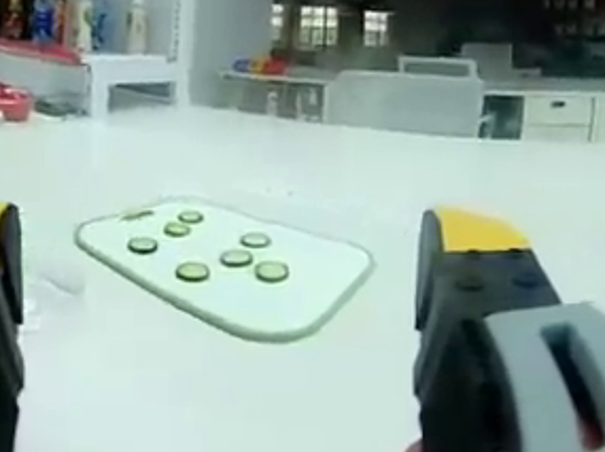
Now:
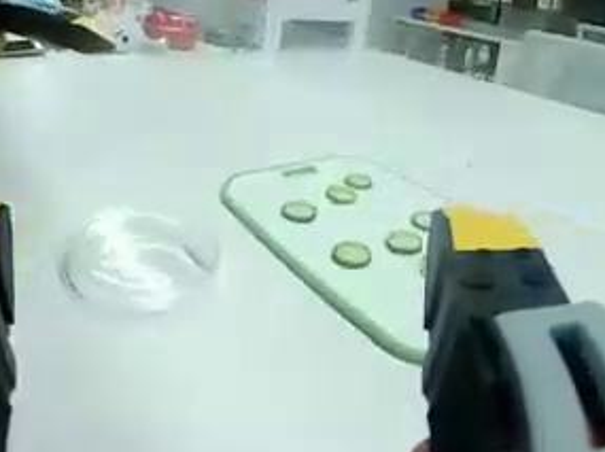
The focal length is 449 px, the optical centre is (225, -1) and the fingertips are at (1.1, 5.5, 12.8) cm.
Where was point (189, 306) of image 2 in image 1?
[62, 328]
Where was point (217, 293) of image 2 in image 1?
[85, 315]
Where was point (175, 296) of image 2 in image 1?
[44, 318]
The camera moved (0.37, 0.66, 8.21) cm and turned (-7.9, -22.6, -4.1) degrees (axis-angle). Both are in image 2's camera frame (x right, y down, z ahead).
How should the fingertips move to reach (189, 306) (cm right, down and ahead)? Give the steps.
Same point in image 1: (62, 328)
Lens distortion: too large to triangulate
Depth ≈ 23.6 cm
Right of the camera ≈ -2.3 cm
Down from the camera ≈ 19.6 cm
From the fingertips = (right, down, depth) − fingertips = (-2.3, 19.6, 23.6) − (1.1, 5.5, 12.8) = (-3.4, 14.1, 10.8) cm
If I closed now, would that point be between the fingertips? no
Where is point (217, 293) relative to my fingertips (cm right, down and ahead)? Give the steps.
Same point in image 1: (85, 315)
Lens distortion: too large to triangulate
Depth ≈ 25.3 cm
Right of the camera ≈ -0.5 cm
Down from the camera ≈ 19.7 cm
From the fingertips = (right, down, depth) − fingertips = (-0.5, 19.7, 25.3) − (1.1, 5.5, 12.8) = (-1.6, 14.2, 12.5) cm
If I closed now, would that point be between the fingertips? no
